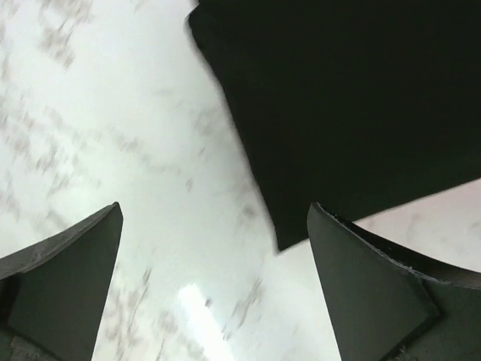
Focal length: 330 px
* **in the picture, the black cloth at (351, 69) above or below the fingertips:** above
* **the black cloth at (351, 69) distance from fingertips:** 166 mm
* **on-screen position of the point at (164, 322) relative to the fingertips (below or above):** below
